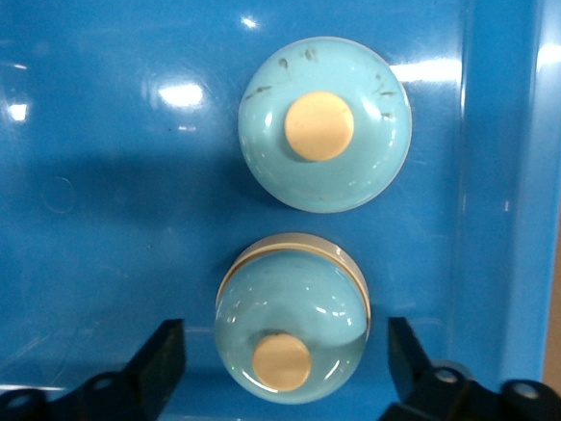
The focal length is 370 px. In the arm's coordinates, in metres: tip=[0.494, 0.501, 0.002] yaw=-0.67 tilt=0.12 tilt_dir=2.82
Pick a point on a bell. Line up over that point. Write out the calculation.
Bell: at (293, 328)
Going straight down, the gripper lands at: (285, 326)
Error right in the image ≈ 0.009 m
Error up in the image ≈ 0.020 m
Image right, in the arm's axes = (cos(yaw), sin(yaw)) = (cos(-0.67), sin(-0.67)) = (0.784, -0.621)
Image up, in the arm's axes = (-sin(yaw), cos(yaw)) = (0.621, 0.784)
Move = error right * image right + error up * image up = 0.009 * (0.784, -0.621) + 0.020 * (0.621, 0.784) = (0.019, 0.010) m
New position = tip + move = (0.494, 0.501) + (0.019, 0.010) = (0.513, 0.511) m
Distance to move = sqrt(0.019^2 + 0.010^2) = 0.021 m
Lined up before moving (within 0.02 m)? 0.021 >= 0.02, so no
